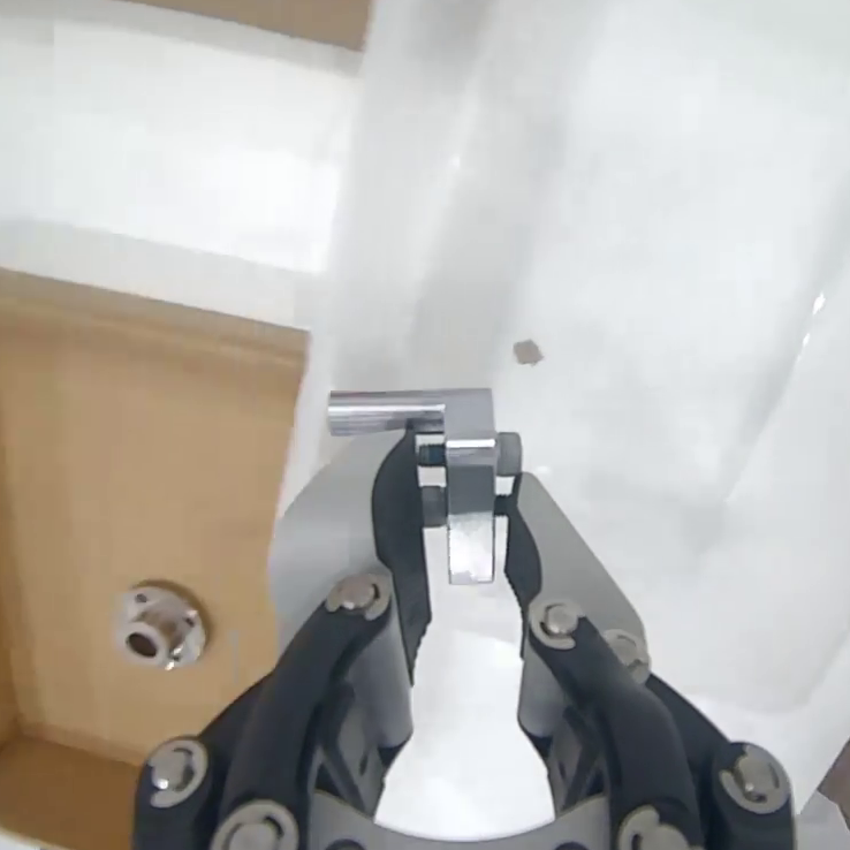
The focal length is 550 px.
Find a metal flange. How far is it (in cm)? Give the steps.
Pixel: (160, 624)
Opposite edges: (121, 616), (208, 634)
Apparent size = √((208 − 121)² + (634 − 616)²) = 89 px
Real size ≈ 5.3 cm
Distance from the camera = focal length × real size / apparent size = 550 × 5.3 / 89 = 32.8 cm
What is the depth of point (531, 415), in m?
0.256
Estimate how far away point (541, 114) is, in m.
0.213
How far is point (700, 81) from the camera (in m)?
0.204
